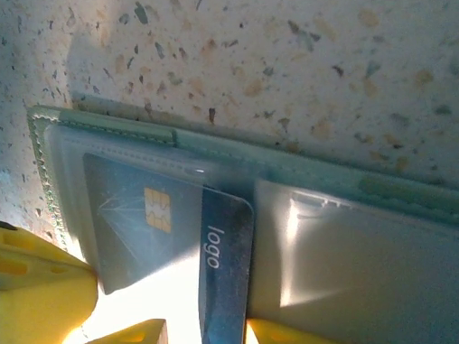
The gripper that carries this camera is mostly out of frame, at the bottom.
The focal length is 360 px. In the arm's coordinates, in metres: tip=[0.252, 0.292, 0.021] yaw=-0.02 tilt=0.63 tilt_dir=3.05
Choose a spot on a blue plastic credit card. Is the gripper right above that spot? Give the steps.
Blue plastic credit card: at (221, 255)
Going straight down, the gripper lands at: (215, 326)
Offset right in the picture ≈ 0.002 m
Offset up in the picture ≈ 0.024 m
Picture right, in the arm's axes = (cos(yaw), sin(yaw)) = (cos(-0.02), sin(-0.02)) = (1.000, -0.020)
Picture up, in the arm's axes = (-sin(yaw), cos(yaw)) = (0.020, 1.000)
Move = offset right * picture right + offset up * picture up = 0.002 * (1.000, -0.020) + 0.024 * (0.020, 1.000) = (0.002, 0.024) m
Goal = tip + move = (0.252, 0.292) + (0.002, 0.024) = (0.254, 0.316) m
Distance to move = sqrt(0.002^2 + 0.024^2) = 0.024 m
Lined up (within 0.02 m)? 0.024 >= 0.02, so no
